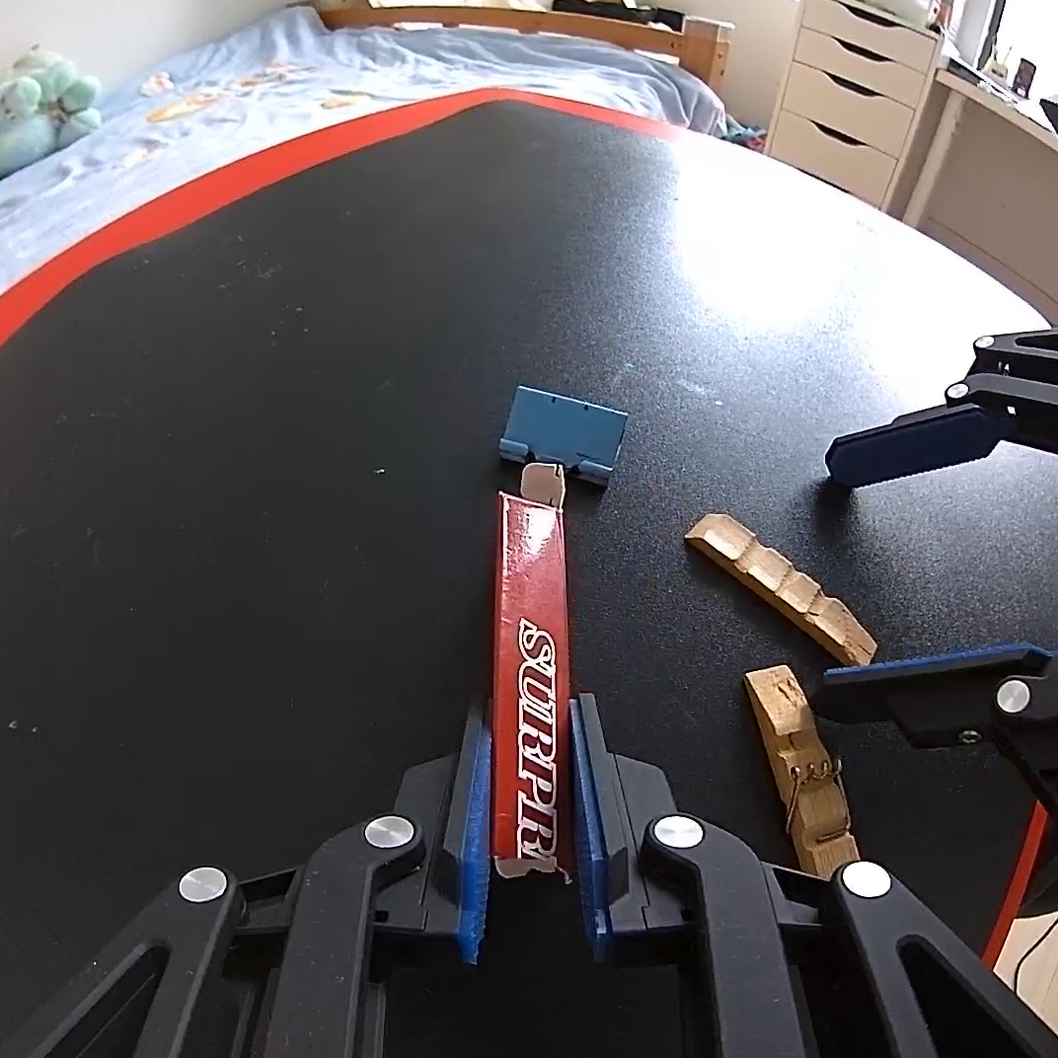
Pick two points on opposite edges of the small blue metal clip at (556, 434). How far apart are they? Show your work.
Physical size ~ 3.2 cm
Opposite edges: (507, 420), (619, 452)
Size in the image = sqrt((619 - 507)**2 + (452 - 420)**2) = 116 px
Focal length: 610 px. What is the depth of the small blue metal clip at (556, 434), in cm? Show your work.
Distance from the camera = focal length * physical size / size in the image = 610 * 3.2 / 116 = 16.8 cm
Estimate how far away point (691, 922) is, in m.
0.06
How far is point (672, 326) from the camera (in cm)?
21.1
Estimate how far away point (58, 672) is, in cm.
12.4
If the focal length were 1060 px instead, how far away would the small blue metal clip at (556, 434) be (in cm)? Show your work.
Distance from the camera = focal length * physical size / size in the image = 1060 * 3.2 / 116 = 29.2 cm
